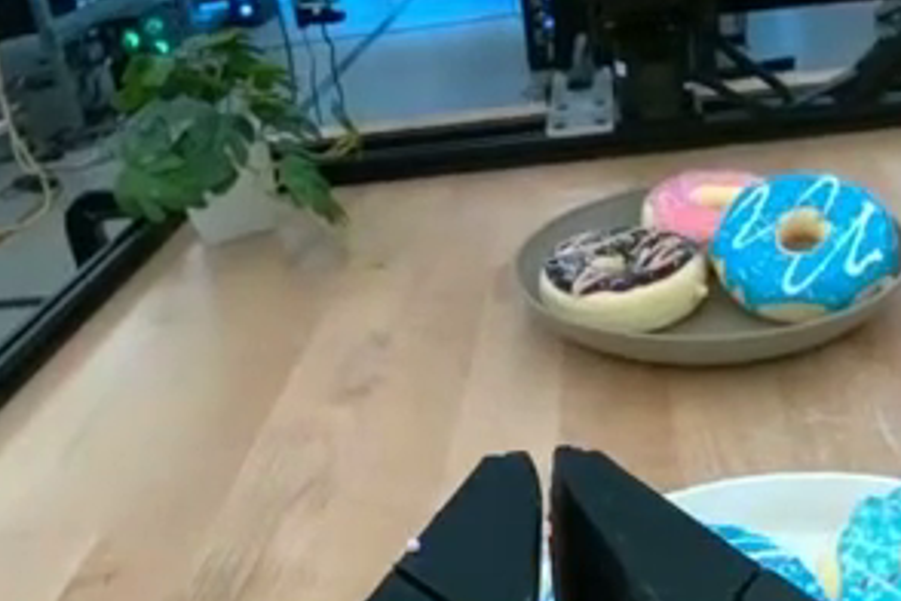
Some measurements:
Where would the tiny blue donut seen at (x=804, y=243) be in the camera's coordinate system (x right, y down, z forward)? Give x, y, z in m.
[0.173, -0.028, 0.471]
